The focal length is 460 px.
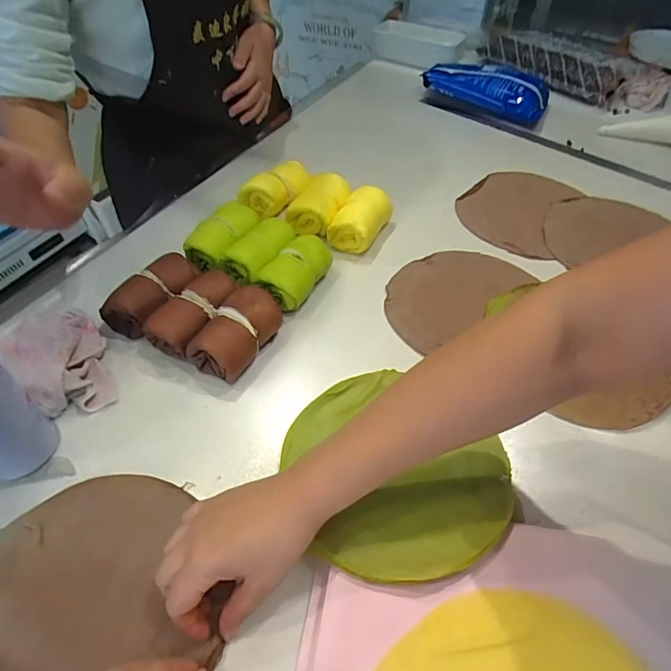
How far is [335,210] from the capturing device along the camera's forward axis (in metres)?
0.655

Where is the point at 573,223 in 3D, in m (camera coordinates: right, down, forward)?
(0.360, -0.170, 0.695)

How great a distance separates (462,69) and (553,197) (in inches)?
15.45

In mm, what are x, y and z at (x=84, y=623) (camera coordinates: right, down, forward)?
(-197, 226, 365)

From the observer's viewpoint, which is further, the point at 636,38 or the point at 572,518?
the point at 636,38

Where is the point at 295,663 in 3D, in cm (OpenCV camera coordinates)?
(-3.0, 24.7, 35.1)

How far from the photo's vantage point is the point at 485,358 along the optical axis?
1.025 feet

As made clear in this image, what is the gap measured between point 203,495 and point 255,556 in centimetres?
12.3

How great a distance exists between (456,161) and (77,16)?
63.5 centimetres

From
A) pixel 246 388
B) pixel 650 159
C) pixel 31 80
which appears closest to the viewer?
pixel 246 388

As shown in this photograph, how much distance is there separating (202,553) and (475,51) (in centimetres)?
116.9

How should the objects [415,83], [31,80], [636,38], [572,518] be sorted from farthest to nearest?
[636,38]
[415,83]
[31,80]
[572,518]

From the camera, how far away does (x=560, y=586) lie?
1.168 feet

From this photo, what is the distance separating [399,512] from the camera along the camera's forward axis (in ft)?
1.274

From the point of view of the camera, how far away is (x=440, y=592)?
13.81 inches

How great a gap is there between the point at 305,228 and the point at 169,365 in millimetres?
273

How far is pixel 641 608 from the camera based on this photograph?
0.349 metres

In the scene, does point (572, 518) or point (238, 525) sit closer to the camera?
point (238, 525)

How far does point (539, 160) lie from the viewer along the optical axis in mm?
831

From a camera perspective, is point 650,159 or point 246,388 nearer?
point 246,388

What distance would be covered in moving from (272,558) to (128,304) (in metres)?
0.322

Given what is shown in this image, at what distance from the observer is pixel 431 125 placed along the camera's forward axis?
912mm

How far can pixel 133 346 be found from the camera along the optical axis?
1.778 feet
